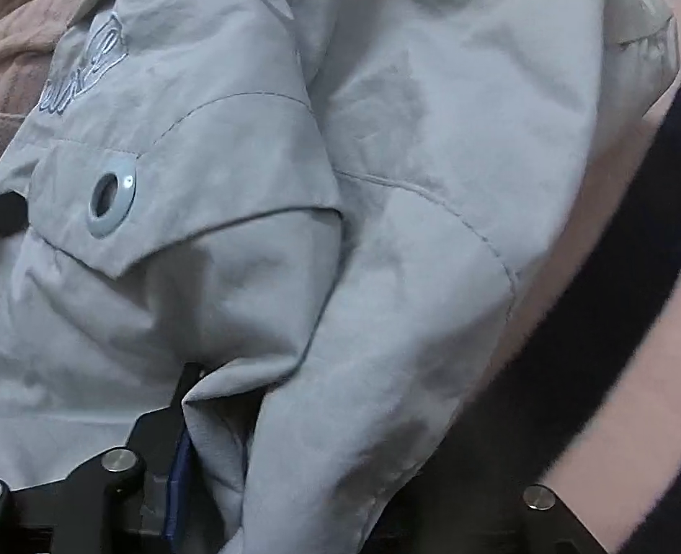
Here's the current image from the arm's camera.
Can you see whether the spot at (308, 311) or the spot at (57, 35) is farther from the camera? the spot at (57, 35)
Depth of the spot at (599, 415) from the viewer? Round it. approx. 10 cm
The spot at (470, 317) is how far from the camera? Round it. approx. 8 cm
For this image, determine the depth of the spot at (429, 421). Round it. approx. 8 cm
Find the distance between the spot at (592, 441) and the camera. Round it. approx. 10 cm
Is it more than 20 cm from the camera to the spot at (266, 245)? no
